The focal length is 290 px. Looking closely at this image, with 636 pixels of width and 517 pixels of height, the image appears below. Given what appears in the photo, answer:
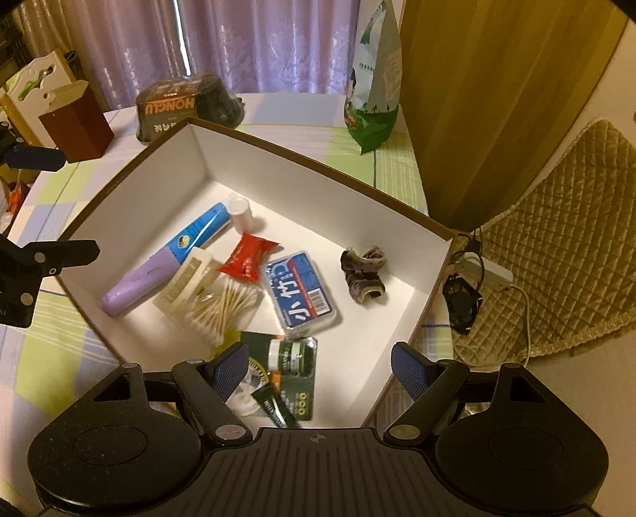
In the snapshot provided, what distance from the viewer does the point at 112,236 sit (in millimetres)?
300

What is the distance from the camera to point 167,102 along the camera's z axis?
385 mm

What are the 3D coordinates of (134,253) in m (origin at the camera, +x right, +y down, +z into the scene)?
(-0.244, -0.030, 0.345)

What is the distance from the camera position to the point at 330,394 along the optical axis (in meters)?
0.288

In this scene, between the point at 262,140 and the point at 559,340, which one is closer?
the point at 262,140

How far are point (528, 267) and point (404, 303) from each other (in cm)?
51.9

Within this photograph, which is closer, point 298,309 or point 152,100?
point 298,309

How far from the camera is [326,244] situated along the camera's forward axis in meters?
0.365

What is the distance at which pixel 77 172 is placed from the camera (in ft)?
1.399

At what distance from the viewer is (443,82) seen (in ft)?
1.571

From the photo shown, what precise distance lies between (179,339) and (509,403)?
321 mm

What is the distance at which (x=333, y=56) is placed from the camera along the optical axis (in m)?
1.104

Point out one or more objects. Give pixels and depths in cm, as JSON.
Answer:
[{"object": "quilted chair cushion", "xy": [556, 239], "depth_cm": 51.7}, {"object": "dark HONGLU tub", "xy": [182, 103], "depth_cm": 39.1}, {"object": "dark scrunchie", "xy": [364, 274], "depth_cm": 31.6}, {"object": "tall snack bag", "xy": [376, 78], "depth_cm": 31.5}, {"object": "white-lined box", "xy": [303, 179], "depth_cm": 30.0}, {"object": "small white bottle", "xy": [243, 212], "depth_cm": 32.9}]

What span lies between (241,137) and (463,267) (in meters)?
0.606

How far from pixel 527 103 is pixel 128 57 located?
67.02 inches

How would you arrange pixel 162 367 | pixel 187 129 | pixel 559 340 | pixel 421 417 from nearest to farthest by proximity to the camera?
pixel 421 417 → pixel 162 367 → pixel 187 129 → pixel 559 340

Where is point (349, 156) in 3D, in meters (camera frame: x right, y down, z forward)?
(0.052, -0.186, 0.439)

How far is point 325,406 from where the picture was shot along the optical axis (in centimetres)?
28.2
